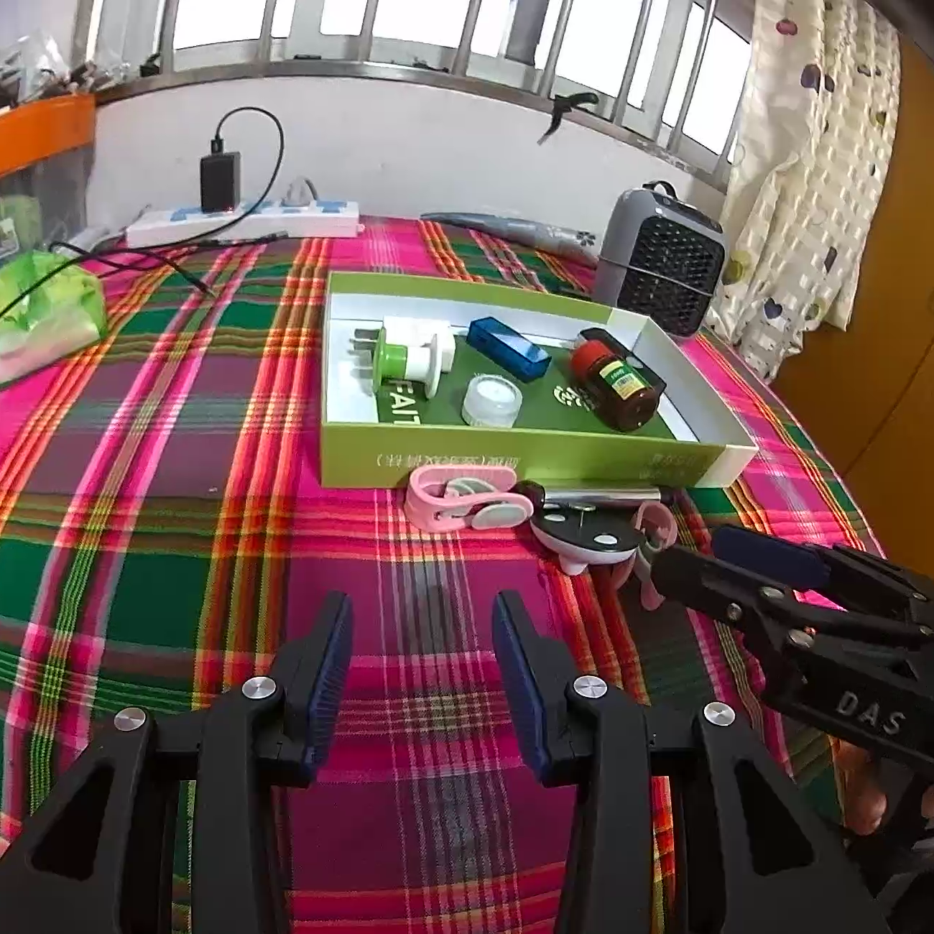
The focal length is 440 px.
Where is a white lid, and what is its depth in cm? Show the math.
Pixel: (493, 400)
Endpoints: (465, 395), (519, 409)
Size in pixels = sqrt((519 - 465)**2 + (409 - 395)**2) = 56 px
True size ~ 2.7 cm
Distance = focal length * true size / size in pixels = 440 * 2.7 / 56 = 21.2 cm
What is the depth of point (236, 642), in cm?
12.9
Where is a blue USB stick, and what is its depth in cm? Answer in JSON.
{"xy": [490, 335], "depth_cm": 25.3}
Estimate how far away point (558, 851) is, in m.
0.097
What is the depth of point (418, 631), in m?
0.144
